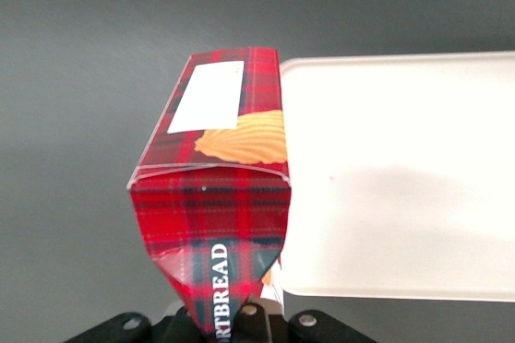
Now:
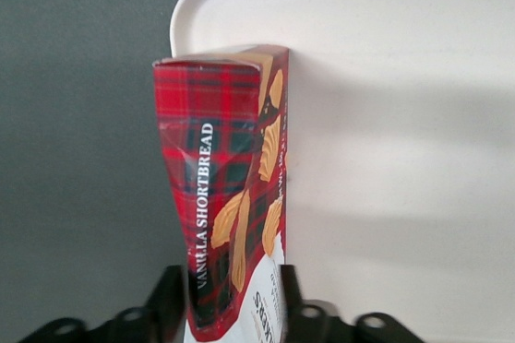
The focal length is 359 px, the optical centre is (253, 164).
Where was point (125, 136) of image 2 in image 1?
hidden
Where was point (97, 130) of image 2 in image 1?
hidden
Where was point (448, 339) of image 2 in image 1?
[436, 292]
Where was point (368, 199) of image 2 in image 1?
[378, 196]
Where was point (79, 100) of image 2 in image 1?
hidden
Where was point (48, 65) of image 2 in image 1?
hidden
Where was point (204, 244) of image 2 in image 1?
moved
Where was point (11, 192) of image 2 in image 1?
hidden
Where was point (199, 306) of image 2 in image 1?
moved
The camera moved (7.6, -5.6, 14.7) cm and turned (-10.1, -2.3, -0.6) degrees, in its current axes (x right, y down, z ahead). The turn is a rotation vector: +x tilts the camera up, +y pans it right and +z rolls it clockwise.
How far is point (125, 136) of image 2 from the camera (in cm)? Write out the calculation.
In image 1: hidden, so can't triangulate
Depth by eye ~ 25.7 cm
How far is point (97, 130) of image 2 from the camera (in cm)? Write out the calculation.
In image 1: hidden, so can't triangulate
Depth by eye ~ 25.9 cm
